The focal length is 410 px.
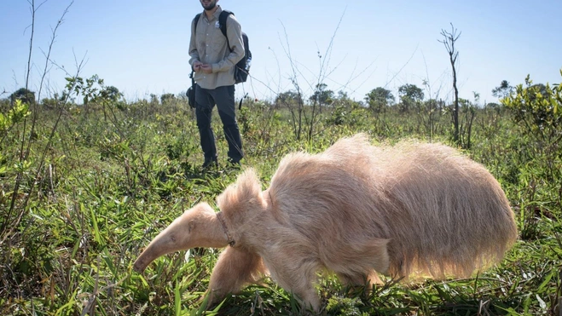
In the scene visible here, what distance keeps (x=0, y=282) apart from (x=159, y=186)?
2082mm

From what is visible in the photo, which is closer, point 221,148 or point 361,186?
point 361,186

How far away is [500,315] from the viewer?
2413 mm

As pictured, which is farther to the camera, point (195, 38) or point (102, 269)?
point (195, 38)

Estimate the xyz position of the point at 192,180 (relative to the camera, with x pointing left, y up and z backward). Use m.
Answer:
(1.09, -0.28, -5.07)

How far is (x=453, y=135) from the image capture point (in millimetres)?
7319

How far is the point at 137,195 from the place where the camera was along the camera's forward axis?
174 inches

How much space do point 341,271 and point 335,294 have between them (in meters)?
0.14

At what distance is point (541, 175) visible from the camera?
4.56m

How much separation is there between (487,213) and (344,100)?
24.7 ft

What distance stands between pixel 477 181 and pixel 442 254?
0.48 m

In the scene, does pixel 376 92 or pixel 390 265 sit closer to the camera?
pixel 390 265

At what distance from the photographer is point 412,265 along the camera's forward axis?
2.55 metres

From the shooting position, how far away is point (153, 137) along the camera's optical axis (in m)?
8.40

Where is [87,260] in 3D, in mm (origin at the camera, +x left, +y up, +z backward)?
(1433, -757, -3061)

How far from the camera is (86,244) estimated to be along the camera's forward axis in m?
3.08

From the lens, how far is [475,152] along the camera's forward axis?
20.5 ft

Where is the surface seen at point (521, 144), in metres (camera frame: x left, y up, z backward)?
(-3.59, 0.20, -6.18)

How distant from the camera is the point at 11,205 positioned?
11.0 feet

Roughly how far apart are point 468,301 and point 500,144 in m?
5.17

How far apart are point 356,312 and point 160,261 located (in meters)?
1.51

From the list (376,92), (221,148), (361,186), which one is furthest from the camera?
(376,92)

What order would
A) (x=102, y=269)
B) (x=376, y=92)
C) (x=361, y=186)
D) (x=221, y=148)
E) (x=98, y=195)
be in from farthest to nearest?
1. (x=376, y=92)
2. (x=221, y=148)
3. (x=98, y=195)
4. (x=102, y=269)
5. (x=361, y=186)
